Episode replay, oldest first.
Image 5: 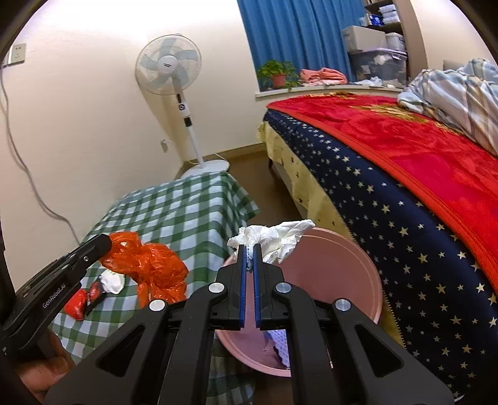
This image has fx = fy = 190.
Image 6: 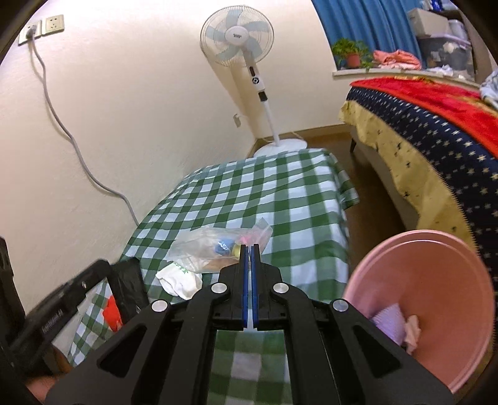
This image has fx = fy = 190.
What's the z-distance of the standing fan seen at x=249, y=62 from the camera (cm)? 97.1
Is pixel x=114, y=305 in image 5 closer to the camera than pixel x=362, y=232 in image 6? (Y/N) Y
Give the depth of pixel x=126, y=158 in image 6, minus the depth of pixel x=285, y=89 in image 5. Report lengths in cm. -88.6
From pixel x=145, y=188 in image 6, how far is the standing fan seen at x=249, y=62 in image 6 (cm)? 102.1
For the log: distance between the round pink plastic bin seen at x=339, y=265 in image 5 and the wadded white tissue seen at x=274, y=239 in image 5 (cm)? 22.1
